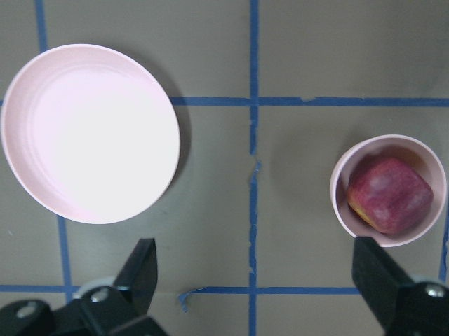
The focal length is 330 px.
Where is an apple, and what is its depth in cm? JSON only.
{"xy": [387, 192], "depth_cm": 33.4}
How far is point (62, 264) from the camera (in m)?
0.42
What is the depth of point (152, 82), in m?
0.35
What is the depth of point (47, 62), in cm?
35.3
